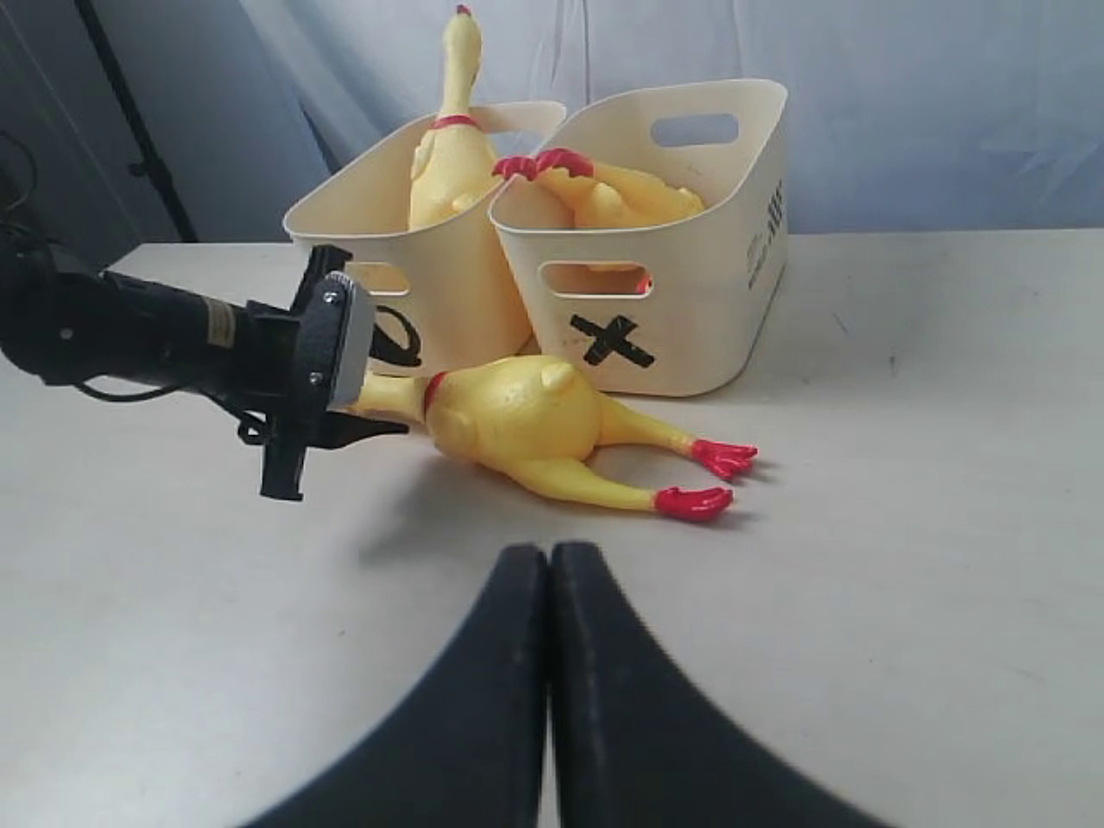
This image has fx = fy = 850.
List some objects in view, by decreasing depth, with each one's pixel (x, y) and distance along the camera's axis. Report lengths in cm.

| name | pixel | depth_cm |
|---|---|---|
| yellow rubber chicken | [454, 161] | 65.2 |
| beige plastic bin | [452, 283] | 61.5 |
| beige plastic bin | [678, 309] | 55.0 |
| yellow rubber chicken | [537, 421] | 54.0 |

